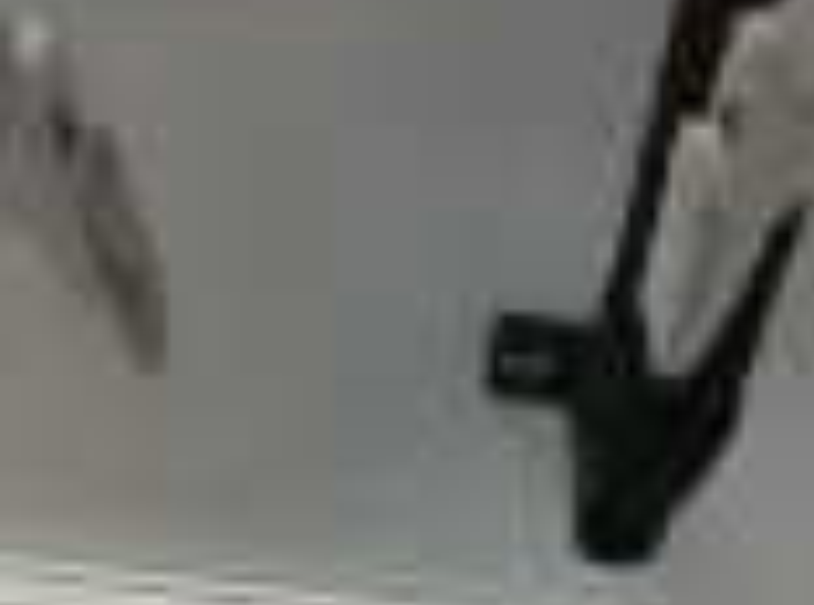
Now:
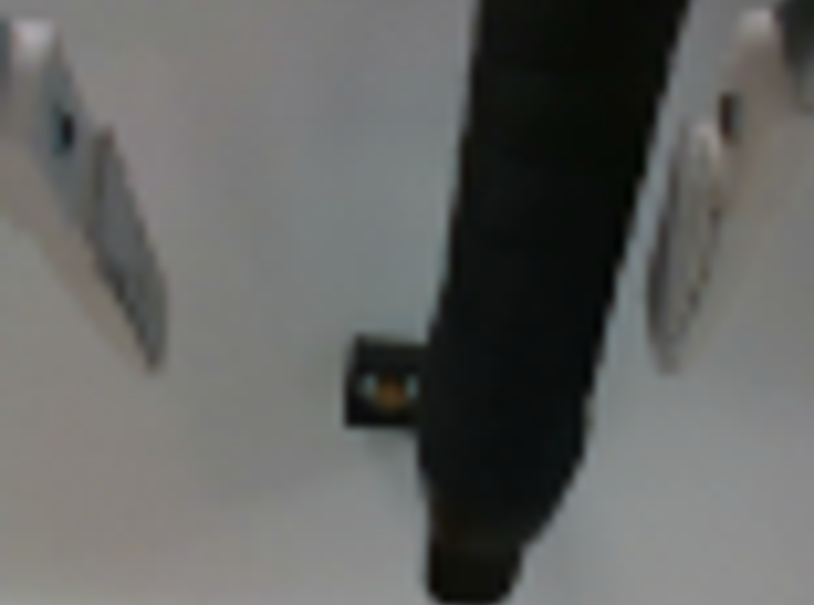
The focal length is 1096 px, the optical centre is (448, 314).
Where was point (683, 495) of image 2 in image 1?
[809, 472]
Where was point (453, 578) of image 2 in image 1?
[604, 538]
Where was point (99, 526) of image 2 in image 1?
[255, 480]
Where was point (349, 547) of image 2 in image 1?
[484, 509]
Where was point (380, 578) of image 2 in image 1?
[512, 540]
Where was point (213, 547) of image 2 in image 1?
[358, 504]
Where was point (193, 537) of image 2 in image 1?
[339, 493]
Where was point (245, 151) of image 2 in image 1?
[413, 137]
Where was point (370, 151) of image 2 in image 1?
[530, 138]
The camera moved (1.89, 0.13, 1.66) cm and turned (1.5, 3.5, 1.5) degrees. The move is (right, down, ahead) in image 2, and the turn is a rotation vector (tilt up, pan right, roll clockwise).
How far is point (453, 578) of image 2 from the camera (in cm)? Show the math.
Same point in image 1: (604, 538)
Lens distortion: small
Corrected for the turn = (604, 538) rotated by (-1.5, -3.5, -1.5) degrees = (543, 563)
Disparity in x = 543 − 453 = 90 px
Pixels from centre = 543 − 448 = 95 px
Depth = (focal length × move right − pixels from centre × move ahead) ÷ disparity = (1096 × 1.89 − 95 × 1.66) ÷ 90 = (2071.44 − 157.7) ÷ 90 = 1913.74 ÷ 90 = 21.3 cm
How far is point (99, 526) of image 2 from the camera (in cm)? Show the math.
Same point in image 1: (255, 480)
Lens distortion: small
Corrected for the turn = (255, 480) rotated by (-1.5, -3.5, -1.5) degrees = (189, 518)
Disparity in x = 189 − 99 = 90 px
Pixels from centre = 189 − 448 = -259 px
Depth = (focal length × move right − pixels from centre × move ahead) ÷ disparity = (1096 × 1.89 − (-259) × 1.66) ÷ 90 = (2071.44 − (-429.94)) ÷ 90 = 2501.38 ÷ 90 = 27.8 cm
